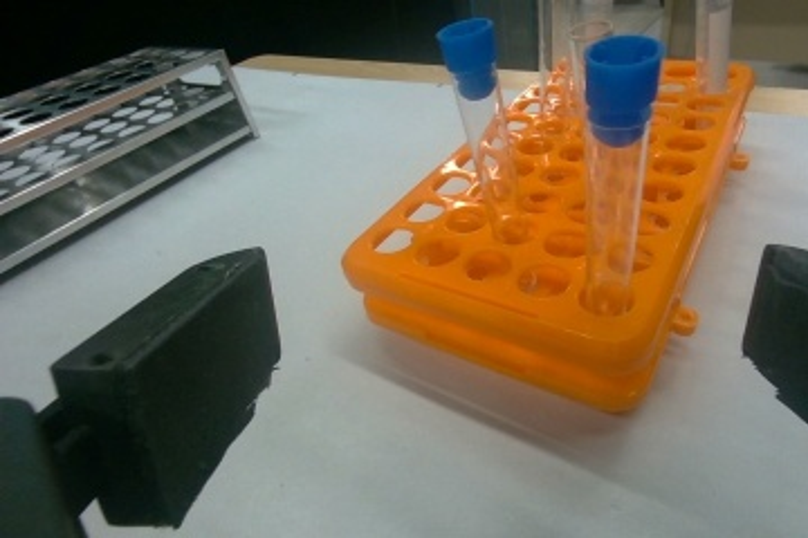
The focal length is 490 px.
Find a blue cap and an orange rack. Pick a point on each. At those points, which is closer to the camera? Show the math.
Blue cap: at (467, 39), depth: about 13.9 cm
Orange rack: at (476, 294), depth: about 17.2 cm
Depths: 13.9 < 17.2
Closer: blue cap
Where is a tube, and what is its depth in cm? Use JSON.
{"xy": [613, 184], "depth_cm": 12.2}
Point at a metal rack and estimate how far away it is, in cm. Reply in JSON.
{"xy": [117, 126], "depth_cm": 34.8}
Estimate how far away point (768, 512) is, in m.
0.151
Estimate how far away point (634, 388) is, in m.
0.166
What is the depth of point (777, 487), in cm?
15.6
